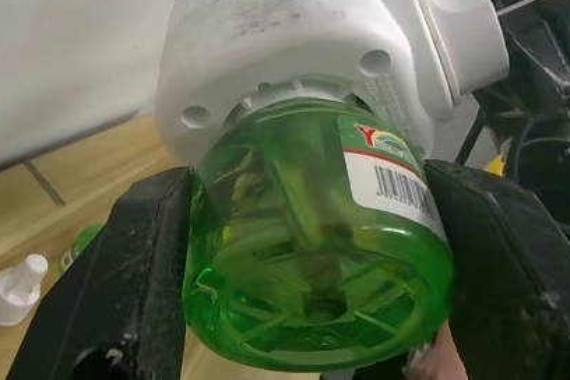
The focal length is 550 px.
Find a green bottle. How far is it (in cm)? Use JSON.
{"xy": [322, 263], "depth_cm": 7.4}
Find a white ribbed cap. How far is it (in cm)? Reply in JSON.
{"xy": [7, 299], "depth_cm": 31.1}
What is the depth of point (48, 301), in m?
0.064
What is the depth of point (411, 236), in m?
0.073
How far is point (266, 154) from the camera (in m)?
0.087
